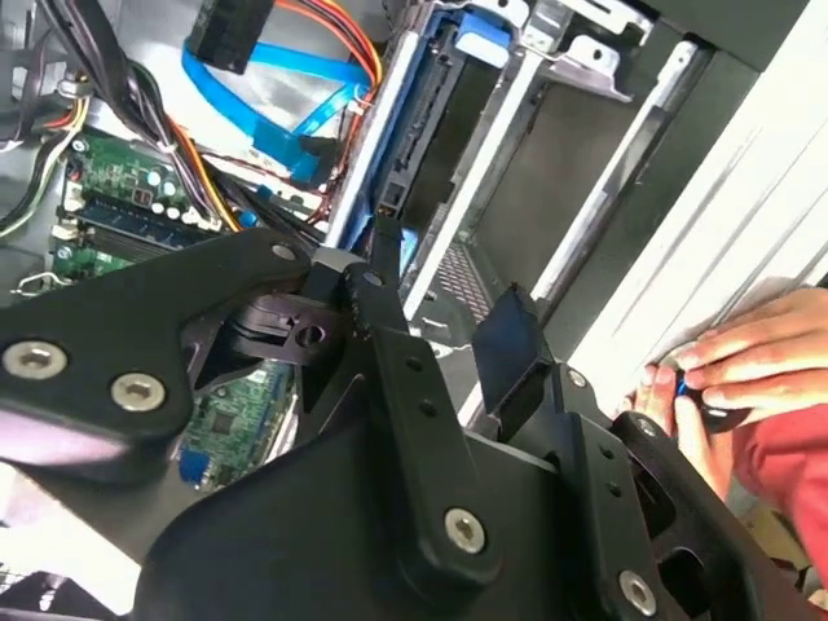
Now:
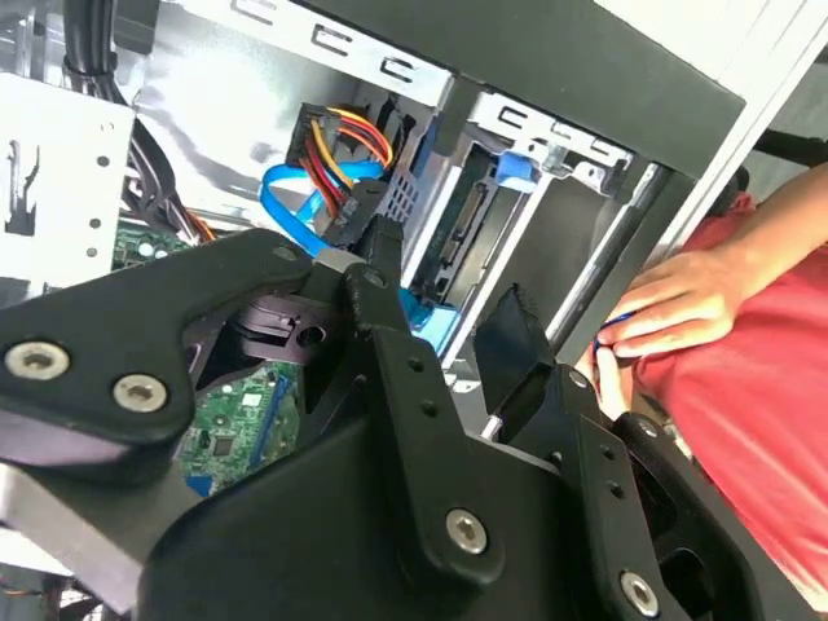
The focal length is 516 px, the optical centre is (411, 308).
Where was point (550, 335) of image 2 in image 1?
[544, 293]
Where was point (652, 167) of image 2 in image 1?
[687, 48]
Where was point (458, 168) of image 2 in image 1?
[414, 35]
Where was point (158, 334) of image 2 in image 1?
on the gripper
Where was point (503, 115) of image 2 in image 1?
out of view
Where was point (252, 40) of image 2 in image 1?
out of view
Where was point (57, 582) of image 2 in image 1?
hidden
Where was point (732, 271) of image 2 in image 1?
out of view
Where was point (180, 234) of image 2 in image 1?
[160, 144]
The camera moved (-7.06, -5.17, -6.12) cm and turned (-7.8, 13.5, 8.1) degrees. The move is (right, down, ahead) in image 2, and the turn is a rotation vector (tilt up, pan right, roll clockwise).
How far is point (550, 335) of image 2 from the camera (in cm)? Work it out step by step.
In image 1: (544, 293)
Lens distortion: small
Without the rotation = (544, 293) rotated by (7.8, -13.5, -8.1) degrees = (413, 214)
Disparity in x = 413 - 550 = -137 px
Pixels from centre = 413 - 411 = 2 px
Depth = (focal length * move right - pixels from centre * move ahead) / disparity = (516 * (-7.06) - 2 * (-6.12)) / (-137) = (-3642.96 - (-12.24)) / (-137) = -3630.72 / (-137) = 26.5 cm
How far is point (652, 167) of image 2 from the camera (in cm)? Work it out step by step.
In image 1: (687, 48)
Lens distortion: small
Without the rotation = (687, 48) rotated by (7.8, -13.5, -8.1) degrees = (519, -48)
Disparity in y = -48 - 167 = -215 px
Pixels from centre = -48 - 308 = -356 px
Depth = (focal length * move down - pixels from centre * move ahead) / disparity = (516 * (-5.17) - (-356) * (-6.12)) / (-215) = (-2667.72 - 2178.72) / (-215) = -4846.44 / (-215) = 22.5 cm
